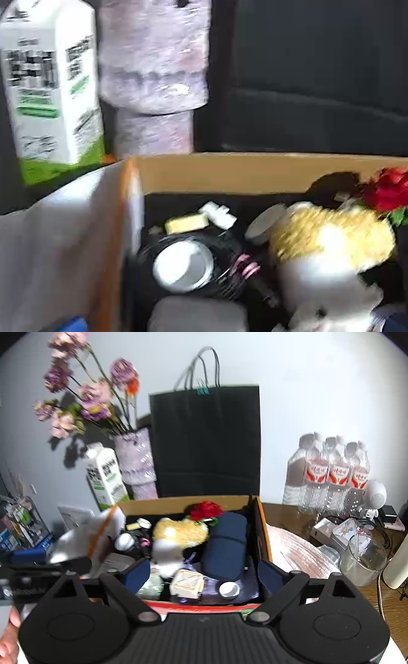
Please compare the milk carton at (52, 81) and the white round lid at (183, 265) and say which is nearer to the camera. the white round lid
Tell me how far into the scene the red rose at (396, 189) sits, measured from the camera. 345 mm
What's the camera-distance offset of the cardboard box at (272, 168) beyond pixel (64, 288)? 75 mm
